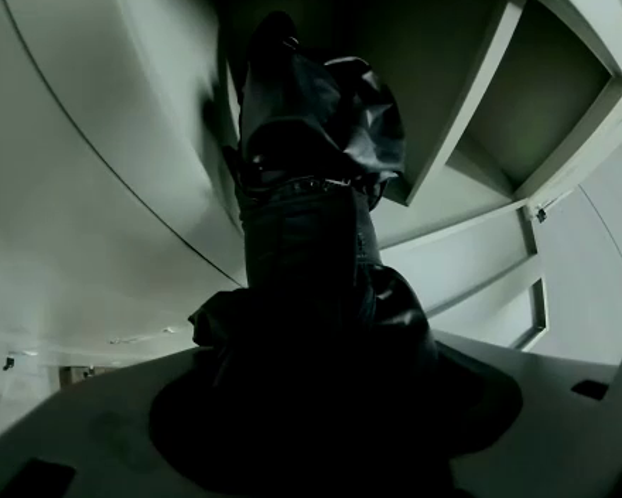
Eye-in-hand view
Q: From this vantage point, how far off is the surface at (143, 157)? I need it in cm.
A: 6.8 centimeters
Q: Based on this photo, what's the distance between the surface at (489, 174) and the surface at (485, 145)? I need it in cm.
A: 7.2 centimeters
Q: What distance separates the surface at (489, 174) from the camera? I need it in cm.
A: 28.7 centimeters
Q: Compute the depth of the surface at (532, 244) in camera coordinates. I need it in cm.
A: 25.3 centimeters
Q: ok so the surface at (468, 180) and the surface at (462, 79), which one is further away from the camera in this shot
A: the surface at (468, 180)
